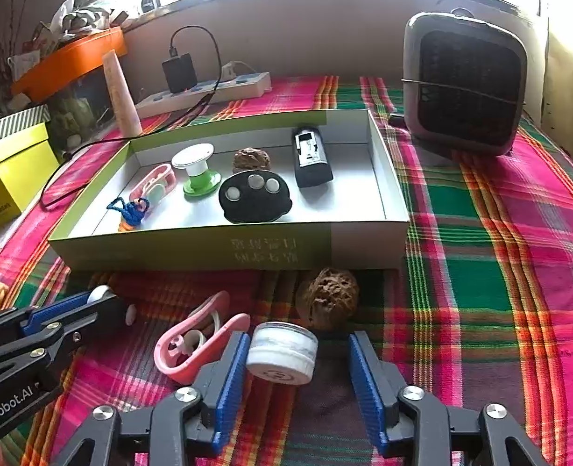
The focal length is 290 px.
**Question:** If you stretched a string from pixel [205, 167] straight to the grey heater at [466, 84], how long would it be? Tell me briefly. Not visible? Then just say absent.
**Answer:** About 9.1in, straight-line.

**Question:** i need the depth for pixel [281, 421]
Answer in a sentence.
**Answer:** Pixel [281, 421] sits about 4.0in away.

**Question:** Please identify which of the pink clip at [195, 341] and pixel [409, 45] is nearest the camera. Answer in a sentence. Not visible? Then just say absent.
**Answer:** The pink clip at [195, 341] sits closer.

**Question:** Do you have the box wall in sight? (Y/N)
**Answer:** Y

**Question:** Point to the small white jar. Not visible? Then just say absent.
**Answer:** [281, 357]

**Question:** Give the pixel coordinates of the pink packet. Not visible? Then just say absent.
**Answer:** absent

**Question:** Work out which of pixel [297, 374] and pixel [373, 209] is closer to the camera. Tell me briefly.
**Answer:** Closer: pixel [297, 374]

